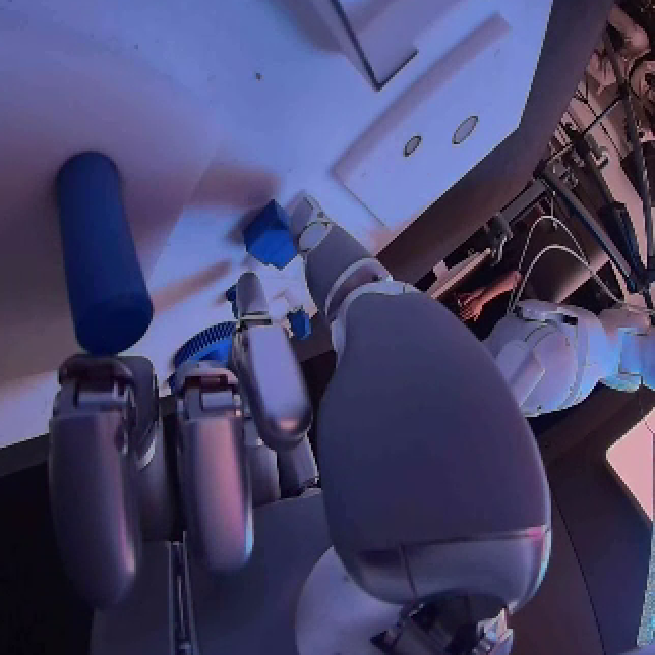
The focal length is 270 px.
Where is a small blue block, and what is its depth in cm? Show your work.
Location: (267, 239)
Endpoints: (253, 218), (292, 257)
Span in the image = sqrt((292 - 253)^2 + (257 - 218)^2) = 55 px
Actual span: about 2.5 cm
Depth = focal length * actual span / span in the image = 270 * 2.5 / 55 = 12.3 cm
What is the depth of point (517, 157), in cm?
29.8
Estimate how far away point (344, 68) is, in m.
0.084
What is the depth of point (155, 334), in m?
0.150
